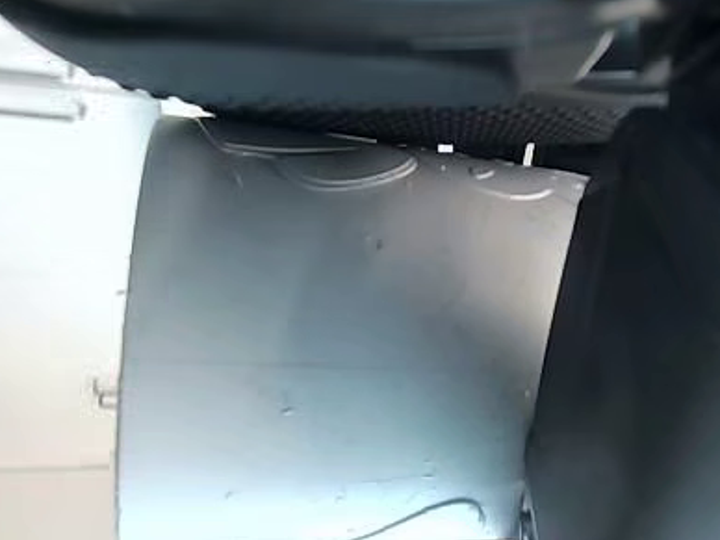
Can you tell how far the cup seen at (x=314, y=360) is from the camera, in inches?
About 2.8 inches
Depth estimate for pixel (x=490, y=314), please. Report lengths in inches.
About 2.9 inches
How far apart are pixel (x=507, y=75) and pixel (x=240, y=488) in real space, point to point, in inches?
About 2.3 inches
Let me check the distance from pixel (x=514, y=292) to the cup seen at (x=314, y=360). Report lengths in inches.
About 1.1 inches
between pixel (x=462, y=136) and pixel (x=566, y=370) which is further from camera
Pixel (x=462, y=136)
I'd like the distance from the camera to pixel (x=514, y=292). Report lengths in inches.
About 2.9 inches
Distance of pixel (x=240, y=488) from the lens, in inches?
About 2.8 inches
